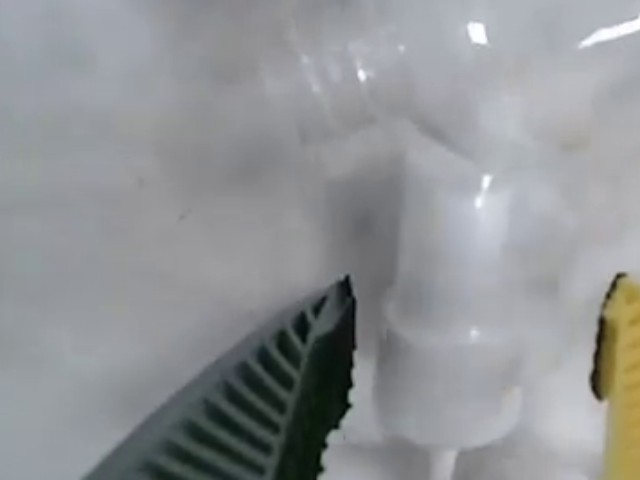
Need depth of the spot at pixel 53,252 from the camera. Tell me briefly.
136 mm.
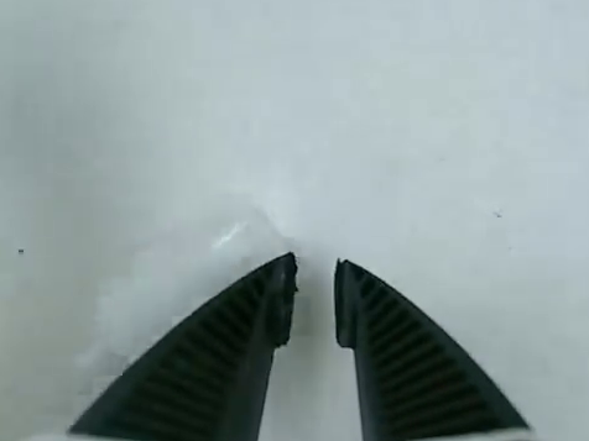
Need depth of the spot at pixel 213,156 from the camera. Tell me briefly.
150 mm.
